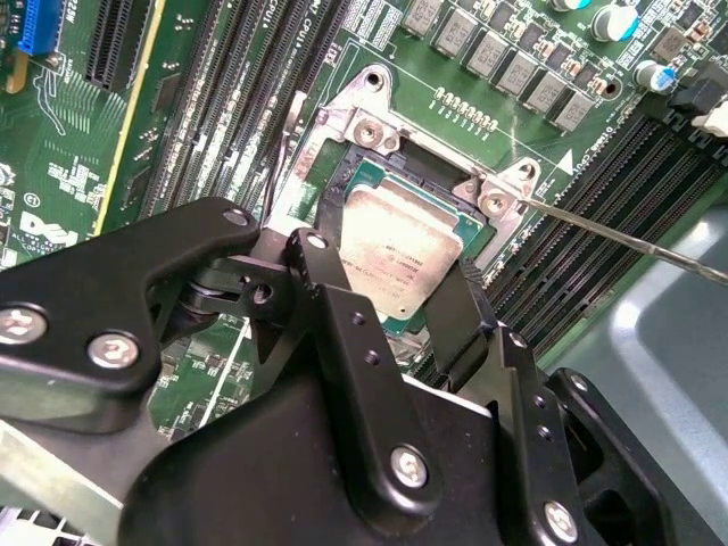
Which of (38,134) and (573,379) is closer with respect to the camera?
(573,379)

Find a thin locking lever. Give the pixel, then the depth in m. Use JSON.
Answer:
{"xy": [614, 233], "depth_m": 0.111}

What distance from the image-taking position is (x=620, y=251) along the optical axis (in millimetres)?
159

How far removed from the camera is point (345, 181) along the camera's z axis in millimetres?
142

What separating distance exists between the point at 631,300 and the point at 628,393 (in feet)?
0.12

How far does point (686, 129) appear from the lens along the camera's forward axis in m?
0.12

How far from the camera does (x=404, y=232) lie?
14.6 cm

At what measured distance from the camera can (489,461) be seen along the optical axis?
0.08 meters

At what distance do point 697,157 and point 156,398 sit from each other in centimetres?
22.5

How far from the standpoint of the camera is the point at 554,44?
0.409 feet

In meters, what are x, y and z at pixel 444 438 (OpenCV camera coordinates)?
(0.015, 0.031, 0.081)

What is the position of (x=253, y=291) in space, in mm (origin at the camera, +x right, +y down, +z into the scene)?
(-26, 5, 108)

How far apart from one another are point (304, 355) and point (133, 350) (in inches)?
1.42

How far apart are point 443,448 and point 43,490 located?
59mm

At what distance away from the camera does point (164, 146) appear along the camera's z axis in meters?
0.14

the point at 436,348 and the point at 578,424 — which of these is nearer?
the point at 578,424

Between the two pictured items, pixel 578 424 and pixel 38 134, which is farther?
pixel 38 134

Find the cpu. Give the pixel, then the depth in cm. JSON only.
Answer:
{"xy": [399, 245], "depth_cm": 14.9}

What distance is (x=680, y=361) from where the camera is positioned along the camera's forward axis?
0.467ft
